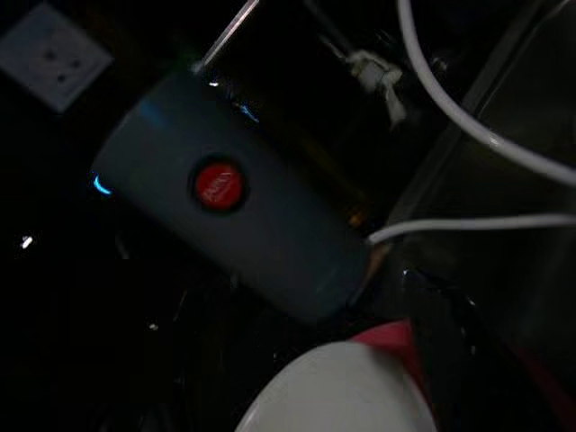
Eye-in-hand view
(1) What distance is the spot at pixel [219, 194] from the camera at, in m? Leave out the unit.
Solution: 0.295
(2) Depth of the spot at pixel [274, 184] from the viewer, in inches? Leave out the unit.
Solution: 12.5
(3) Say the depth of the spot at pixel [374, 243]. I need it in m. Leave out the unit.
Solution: 0.397
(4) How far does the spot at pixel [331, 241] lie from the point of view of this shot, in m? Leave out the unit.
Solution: 0.346
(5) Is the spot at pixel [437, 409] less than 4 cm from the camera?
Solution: no
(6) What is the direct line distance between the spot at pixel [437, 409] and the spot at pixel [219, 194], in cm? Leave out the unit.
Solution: 24.1
